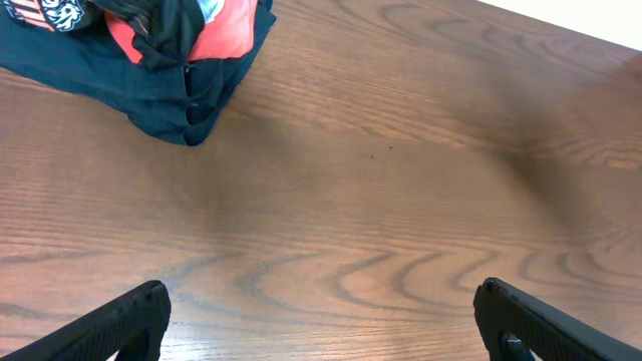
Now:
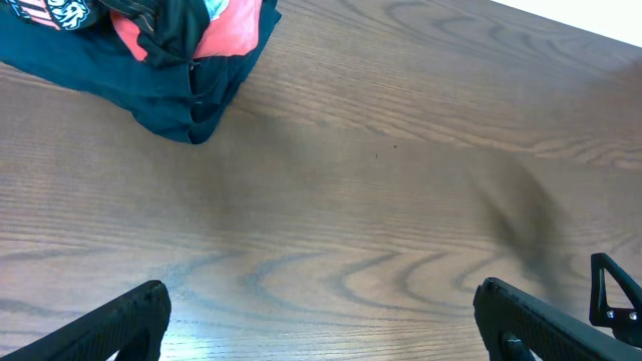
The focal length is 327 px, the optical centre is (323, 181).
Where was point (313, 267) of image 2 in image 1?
[309, 268]
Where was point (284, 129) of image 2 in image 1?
[280, 131]
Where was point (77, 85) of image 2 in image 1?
[73, 88]
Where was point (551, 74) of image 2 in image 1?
[544, 75]
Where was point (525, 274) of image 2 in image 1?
[520, 273]
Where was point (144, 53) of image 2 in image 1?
[139, 55]
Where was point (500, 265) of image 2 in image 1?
[496, 264]
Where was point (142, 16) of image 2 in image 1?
[137, 18]
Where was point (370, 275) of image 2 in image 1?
[367, 275]
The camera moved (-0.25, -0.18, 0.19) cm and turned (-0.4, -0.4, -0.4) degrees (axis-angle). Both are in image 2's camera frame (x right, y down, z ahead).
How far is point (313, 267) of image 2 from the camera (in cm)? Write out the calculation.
In image 1: (309, 268)
Lens distortion: small
Without the rotation = (309, 268) rotated by (0.4, 0.4, 0.4) degrees = (311, 265)
Parallax in x = 311 − 313 = -2 px, too small to triangulate
Depth ≈ 42.6 cm
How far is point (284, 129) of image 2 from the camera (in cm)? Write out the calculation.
In image 1: (280, 131)
Lens distortion: small
Without the rotation = (280, 131) rotated by (0.4, 0.4, 0.4) degrees = (283, 128)
Parallax in x = 283 − 284 = -1 px, too small to triangulate
Depth ≈ 46.1 cm
